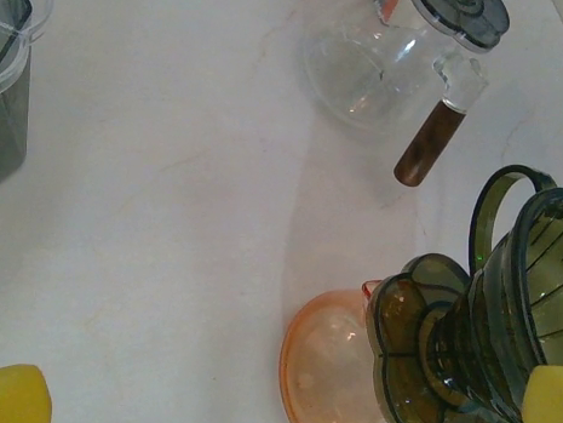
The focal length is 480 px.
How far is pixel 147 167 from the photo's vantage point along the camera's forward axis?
281mm

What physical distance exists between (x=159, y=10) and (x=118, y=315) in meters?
0.212

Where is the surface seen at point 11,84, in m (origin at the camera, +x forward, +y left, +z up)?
(0.167, 0.096, 0.045)

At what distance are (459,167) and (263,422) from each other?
11.50 inches

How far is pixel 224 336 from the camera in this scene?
0.266 m

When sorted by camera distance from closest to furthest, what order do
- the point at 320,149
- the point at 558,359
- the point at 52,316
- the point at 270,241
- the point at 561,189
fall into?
1. the point at 561,189
2. the point at 558,359
3. the point at 52,316
4. the point at 270,241
5. the point at 320,149

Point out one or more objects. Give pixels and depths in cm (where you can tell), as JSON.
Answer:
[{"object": "glass server", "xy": [375, 62]}, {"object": "pink carafe", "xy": [333, 389], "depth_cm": 28.1}, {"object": "green dripper", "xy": [551, 310], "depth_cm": 20.8}]

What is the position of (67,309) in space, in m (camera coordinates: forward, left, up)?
(0.231, 0.105, -0.048)

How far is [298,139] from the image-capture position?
34.9 centimetres

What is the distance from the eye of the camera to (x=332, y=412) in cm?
27.5

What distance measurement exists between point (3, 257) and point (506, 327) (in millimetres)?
219

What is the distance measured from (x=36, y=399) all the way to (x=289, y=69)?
32.3 centimetres

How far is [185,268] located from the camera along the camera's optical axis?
0.270m

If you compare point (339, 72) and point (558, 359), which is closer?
point (558, 359)

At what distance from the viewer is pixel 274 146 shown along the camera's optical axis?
33.6 centimetres

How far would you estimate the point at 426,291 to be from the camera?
223mm

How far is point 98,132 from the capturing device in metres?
0.274

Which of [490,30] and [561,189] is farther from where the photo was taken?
[490,30]
